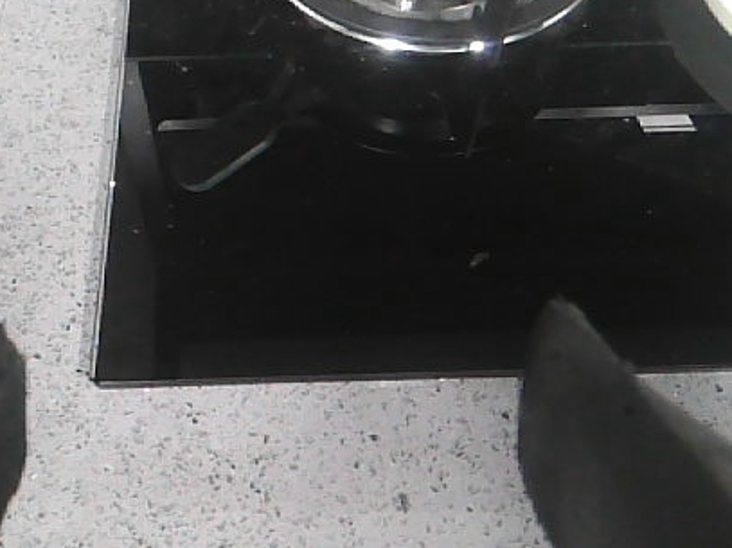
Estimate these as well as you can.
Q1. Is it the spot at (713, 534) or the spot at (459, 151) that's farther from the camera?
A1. The more distant is the spot at (459, 151).

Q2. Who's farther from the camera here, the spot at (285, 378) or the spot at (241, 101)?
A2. The spot at (241, 101) is the farther one.

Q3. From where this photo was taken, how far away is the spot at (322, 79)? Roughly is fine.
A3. 39 cm or so.

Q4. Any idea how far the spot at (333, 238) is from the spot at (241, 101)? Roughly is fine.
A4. I'd say 8 cm.

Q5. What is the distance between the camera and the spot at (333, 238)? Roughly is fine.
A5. Depth: 35 cm.

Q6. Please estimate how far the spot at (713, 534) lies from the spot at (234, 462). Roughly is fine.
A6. Best guess: 25 cm.

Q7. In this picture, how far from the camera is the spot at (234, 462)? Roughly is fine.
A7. It's 31 cm away.

